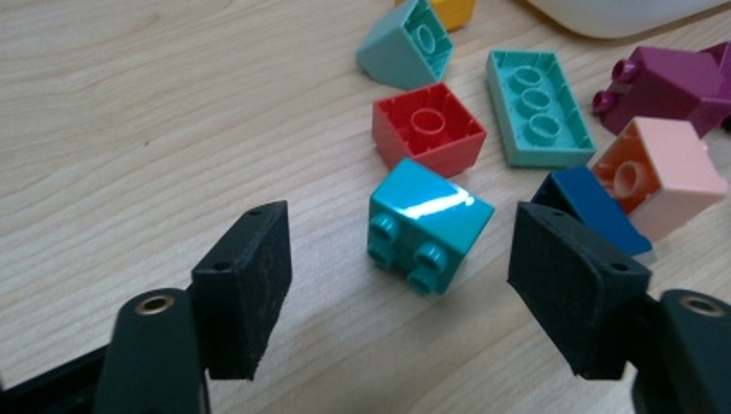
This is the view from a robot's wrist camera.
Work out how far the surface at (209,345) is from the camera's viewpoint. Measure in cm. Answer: 6.9 cm.
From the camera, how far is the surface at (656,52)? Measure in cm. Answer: 15.2 cm.
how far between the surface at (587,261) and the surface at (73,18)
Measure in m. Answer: 0.271 m.
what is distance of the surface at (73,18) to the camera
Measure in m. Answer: 0.206 m.
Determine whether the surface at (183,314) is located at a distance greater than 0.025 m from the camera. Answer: Yes.
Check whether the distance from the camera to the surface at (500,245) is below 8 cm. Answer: No.
